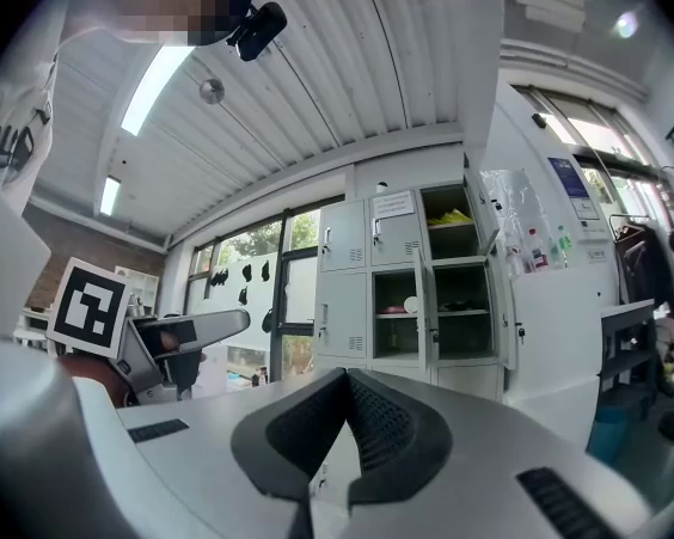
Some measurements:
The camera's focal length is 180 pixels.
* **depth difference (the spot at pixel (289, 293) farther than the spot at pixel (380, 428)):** 189 cm
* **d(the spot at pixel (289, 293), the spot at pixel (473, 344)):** 176 cm
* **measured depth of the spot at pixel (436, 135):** 136 cm
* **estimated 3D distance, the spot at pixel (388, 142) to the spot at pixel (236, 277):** 256 cm
